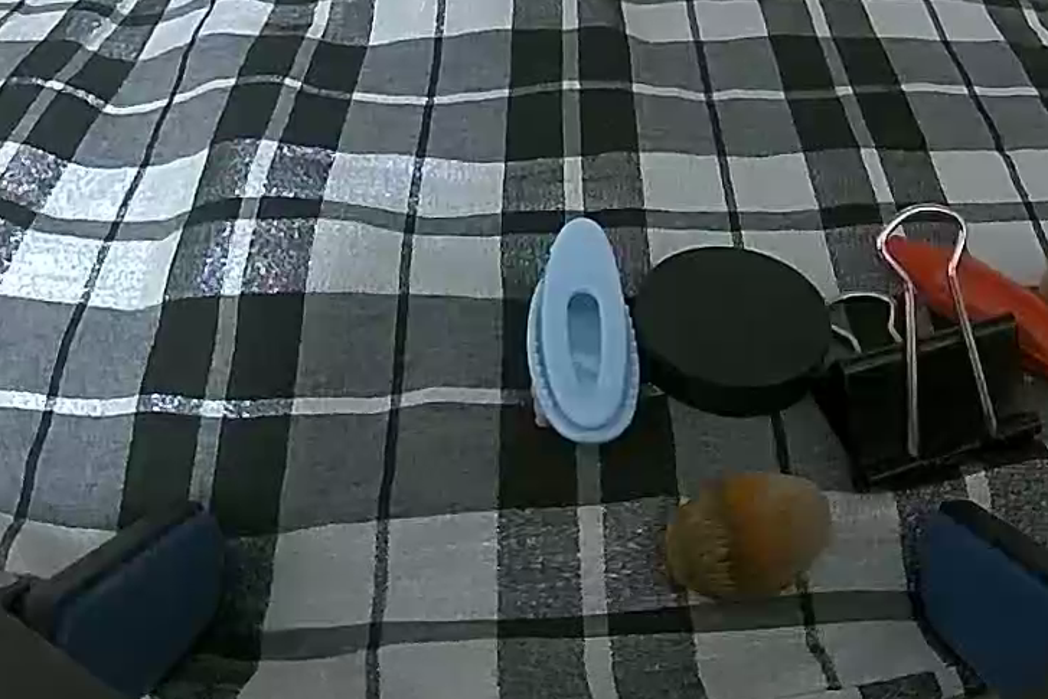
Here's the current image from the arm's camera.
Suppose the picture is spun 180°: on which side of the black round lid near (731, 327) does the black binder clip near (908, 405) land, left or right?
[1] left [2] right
[1]
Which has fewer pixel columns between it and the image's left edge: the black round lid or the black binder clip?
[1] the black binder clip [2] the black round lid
[2]
